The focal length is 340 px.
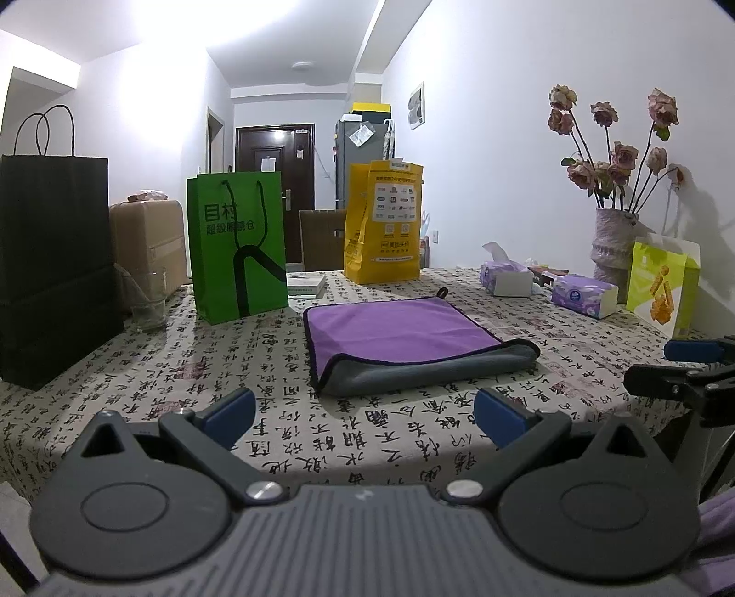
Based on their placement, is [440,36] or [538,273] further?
[440,36]

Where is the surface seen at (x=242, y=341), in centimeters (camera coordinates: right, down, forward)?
(-19.1, 5.4, 50.6)

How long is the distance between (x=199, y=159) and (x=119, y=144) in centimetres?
91.6

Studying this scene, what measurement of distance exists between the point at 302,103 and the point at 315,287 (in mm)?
4741

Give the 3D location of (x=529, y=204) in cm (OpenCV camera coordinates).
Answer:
(65.8, -41.0, 122.7)

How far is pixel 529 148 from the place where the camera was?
1170mm

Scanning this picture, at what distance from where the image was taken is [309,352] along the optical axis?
0.474 metres

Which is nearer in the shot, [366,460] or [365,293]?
[366,460]

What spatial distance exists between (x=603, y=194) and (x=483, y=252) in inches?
38.87

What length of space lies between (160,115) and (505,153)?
2853 millimetres

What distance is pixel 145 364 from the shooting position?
41.1cm

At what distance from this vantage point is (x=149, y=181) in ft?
8.042

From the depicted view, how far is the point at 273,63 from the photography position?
326.6cm

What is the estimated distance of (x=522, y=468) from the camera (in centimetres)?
6.5

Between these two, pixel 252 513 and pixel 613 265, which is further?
pixel 613 265

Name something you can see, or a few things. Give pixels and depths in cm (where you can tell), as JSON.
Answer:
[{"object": "patterned tablecloth", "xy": [230, 363], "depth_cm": 43.7}, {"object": "purple towel", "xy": [395, 333], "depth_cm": 53.8}, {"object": "green bag", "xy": [239, 243], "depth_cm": 58.2}, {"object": "glass", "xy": [149, 298]}, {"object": "black paper bag", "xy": [51, 266]}, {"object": "snack bag", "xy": [662, 284]}]

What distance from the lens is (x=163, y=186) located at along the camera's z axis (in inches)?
98.75

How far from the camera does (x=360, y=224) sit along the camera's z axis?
2.839ft
